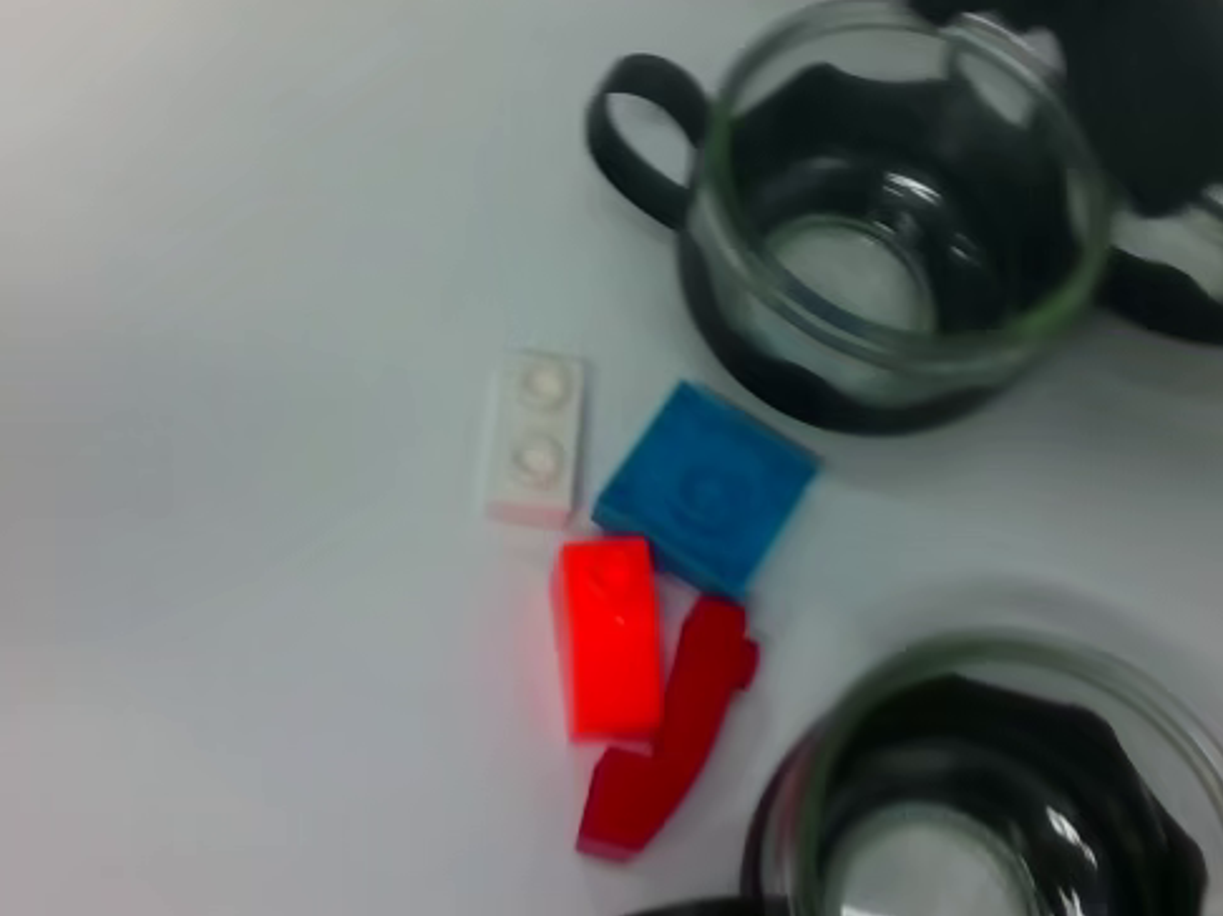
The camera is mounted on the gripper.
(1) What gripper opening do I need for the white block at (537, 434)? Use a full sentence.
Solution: The white block at (537, 434) is roughly 1.6 cm across.
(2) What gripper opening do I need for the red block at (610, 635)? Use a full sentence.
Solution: The red block at (610, 635) is roughly 1.7 cm across.
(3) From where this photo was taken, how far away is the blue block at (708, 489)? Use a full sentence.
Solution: The depth at the blue block at (708, 489) is 28.2 cm.
